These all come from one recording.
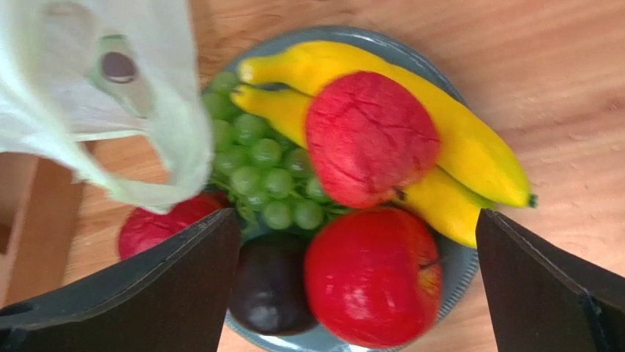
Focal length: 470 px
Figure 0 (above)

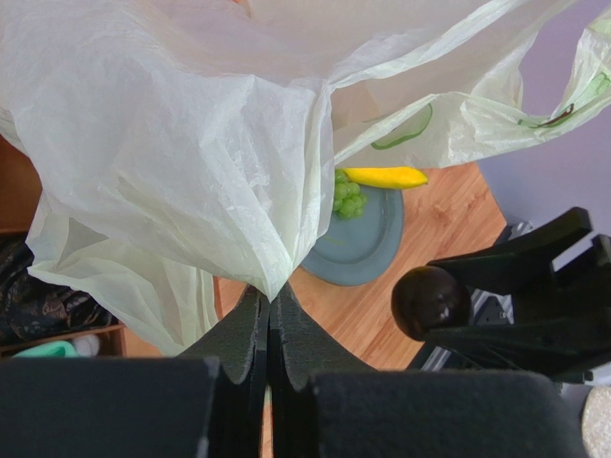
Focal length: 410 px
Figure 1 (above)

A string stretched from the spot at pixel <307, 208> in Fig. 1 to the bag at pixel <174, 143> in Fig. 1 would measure 1.7 inches.
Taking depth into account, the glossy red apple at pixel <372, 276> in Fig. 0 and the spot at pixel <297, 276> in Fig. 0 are 2.2 inches apart.
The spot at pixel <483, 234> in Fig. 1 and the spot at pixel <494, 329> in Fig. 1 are 18.7 inches apart.
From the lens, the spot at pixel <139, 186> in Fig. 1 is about 4.4 inches away.
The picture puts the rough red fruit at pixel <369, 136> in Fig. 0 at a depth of 8.4 inches.
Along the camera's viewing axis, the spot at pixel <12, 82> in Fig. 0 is 6.9 inches out.
